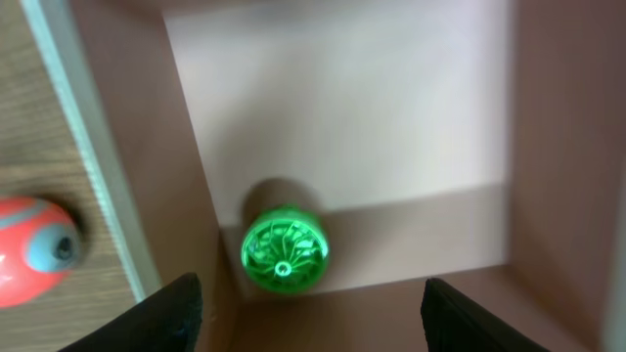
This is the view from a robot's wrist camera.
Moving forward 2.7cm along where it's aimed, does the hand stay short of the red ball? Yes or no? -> Yes
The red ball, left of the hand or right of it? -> left
